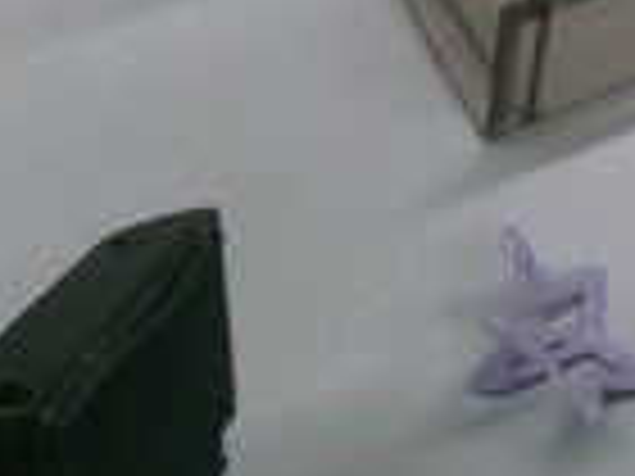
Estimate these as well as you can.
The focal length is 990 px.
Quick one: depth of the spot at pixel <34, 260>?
From the lens, the spot at pixel <34, 260> is about 14.7 cm away.

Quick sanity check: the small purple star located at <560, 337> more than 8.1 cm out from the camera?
Yep.

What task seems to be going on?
The gripper may be about to pick up the purple star-shaped clip, perhaps to put it in the nearby clear container.

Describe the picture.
A dark gripper finger is at the lower left over a white surface, with a purple star-shaped hair clip at the right and the corner of a see-through container at the upper right.

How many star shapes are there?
There is one star shape.

